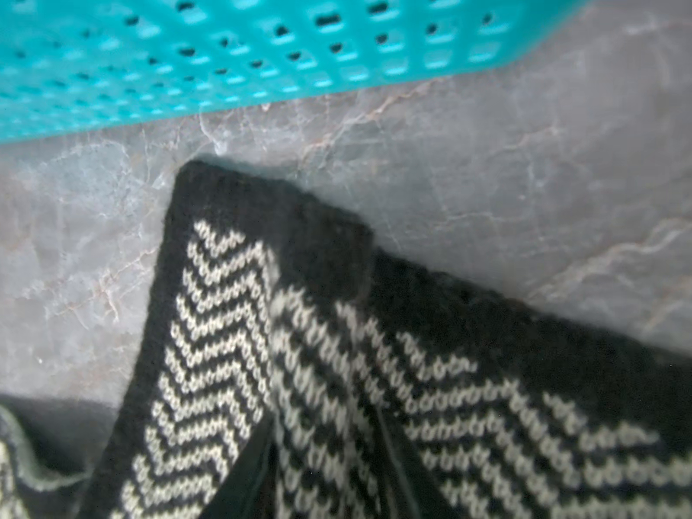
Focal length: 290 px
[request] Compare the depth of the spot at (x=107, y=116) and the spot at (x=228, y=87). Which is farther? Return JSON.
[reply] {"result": "spot at (x=107, y=116)"}
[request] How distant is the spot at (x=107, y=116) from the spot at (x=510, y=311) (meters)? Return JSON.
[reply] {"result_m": 0.158}
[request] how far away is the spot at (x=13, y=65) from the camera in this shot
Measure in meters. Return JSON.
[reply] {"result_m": 0.065}
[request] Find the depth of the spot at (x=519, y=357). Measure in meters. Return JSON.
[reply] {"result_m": 0.086}
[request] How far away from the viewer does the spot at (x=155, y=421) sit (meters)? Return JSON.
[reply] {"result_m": 0.115}
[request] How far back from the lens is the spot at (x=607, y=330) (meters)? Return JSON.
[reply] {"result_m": 0.085}
